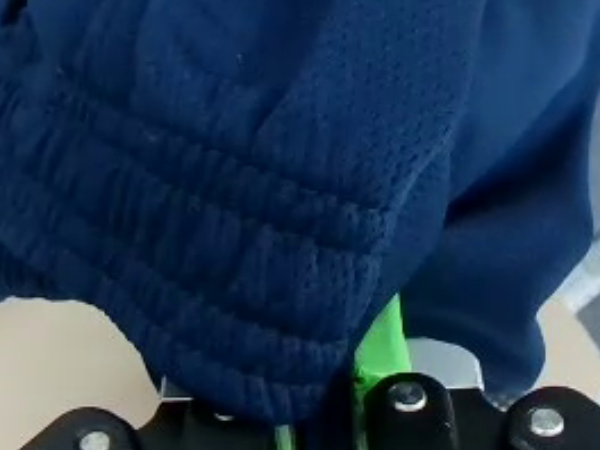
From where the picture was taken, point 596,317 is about 200.2 centimetres away.
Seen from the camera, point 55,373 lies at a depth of 64.0 centimetres.
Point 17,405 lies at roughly 63.5 centimetres from the camera.
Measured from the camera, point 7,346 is 62.3 centimetres away.
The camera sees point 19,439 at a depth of 64.2 centimetres.
